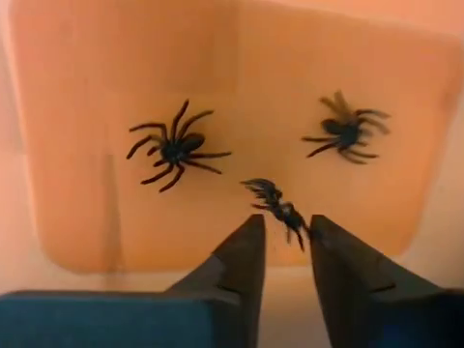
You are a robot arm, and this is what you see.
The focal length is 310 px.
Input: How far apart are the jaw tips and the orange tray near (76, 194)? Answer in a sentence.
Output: Distance from the claw tips to the orange tray near (76, 194) is estimated at 8.1 centimetres.
